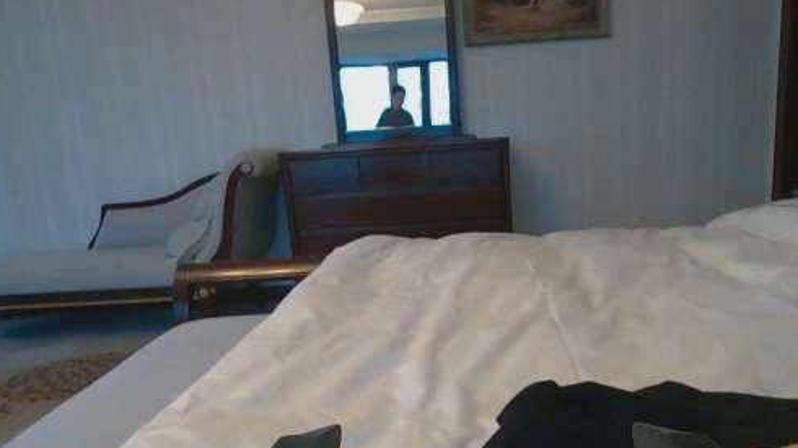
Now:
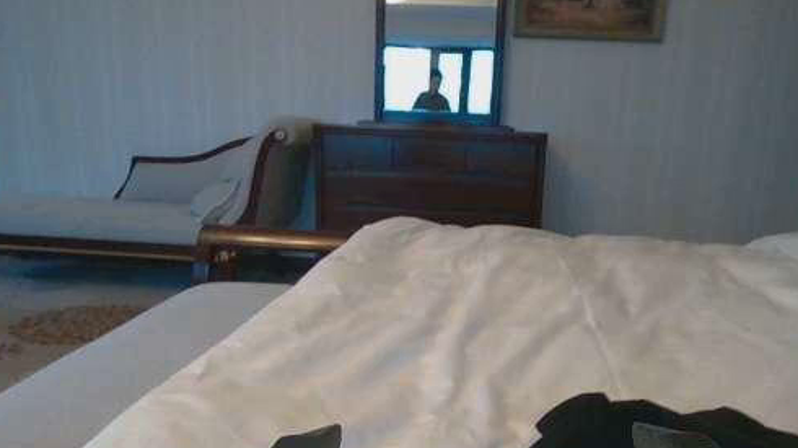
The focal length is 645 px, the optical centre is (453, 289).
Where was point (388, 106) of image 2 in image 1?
[350, 127]
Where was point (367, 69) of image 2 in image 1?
[325, 93]
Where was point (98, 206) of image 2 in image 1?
[72, 258]
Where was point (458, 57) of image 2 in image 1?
[416, 71]
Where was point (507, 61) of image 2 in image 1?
[461, 70]
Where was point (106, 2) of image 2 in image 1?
[59, 55]
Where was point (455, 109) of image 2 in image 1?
[418, 123]
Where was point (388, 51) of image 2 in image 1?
[344, 72]
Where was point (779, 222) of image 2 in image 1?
[742, 198]
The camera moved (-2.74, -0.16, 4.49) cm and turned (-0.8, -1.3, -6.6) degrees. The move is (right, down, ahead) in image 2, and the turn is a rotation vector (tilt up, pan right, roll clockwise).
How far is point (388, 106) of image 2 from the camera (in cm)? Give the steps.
Same point in image 1: (350, 127)
Lens distortion: small
Without the rotation = (350, 127) rotated by (0.8, 1.3, 6.6) degrees = (384, 108)
Shift in x = 384 − 388 = -4 px, too small to triangulate
Estimated depth ≈ 361.0 cm
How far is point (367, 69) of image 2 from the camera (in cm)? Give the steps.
Same point in image 1: (325, 93)
Lens distortion: small
Without the rotation = (325, 93) rotated by (0.8, 1.3, 6.6) degrees = (363, 71)
Shift in x = 363 − 367 = -4 px, too small to triangulate
Estimated depth ≈ 358.9 cm
